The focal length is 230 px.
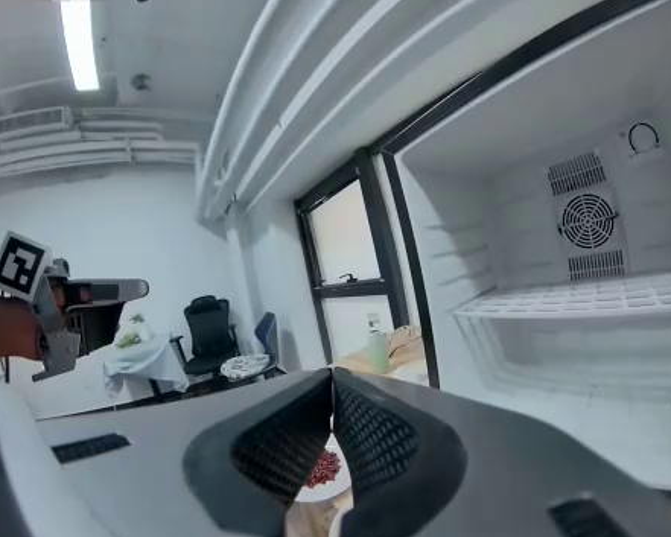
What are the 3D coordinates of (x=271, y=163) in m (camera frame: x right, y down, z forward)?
(-0.490, -0.800, 1.619)

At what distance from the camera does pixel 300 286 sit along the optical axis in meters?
2.026

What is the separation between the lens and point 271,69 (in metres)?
0.816

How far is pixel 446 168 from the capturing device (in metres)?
0.319

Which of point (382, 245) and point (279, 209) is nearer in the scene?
point (382, 245)

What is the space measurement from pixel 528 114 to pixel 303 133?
1.430 meters

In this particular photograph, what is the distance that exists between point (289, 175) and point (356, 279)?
3.017 feet

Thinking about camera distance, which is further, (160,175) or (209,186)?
(160,175)

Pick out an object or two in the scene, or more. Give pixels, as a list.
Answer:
- fridge [610,306]

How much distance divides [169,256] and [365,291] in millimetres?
2146

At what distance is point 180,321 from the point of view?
2.198 metres

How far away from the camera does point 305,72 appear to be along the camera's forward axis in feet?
2.830

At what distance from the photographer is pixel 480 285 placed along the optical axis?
35.0cm

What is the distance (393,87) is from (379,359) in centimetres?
108.3

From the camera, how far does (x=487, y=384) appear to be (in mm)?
341

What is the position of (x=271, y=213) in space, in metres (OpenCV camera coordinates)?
(-0.563, -0.479, 1.943)

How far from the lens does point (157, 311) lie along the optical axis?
6.793 ft

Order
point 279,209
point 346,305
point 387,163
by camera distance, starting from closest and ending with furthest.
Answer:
point 387,163 → point 346,305 → point 279,209
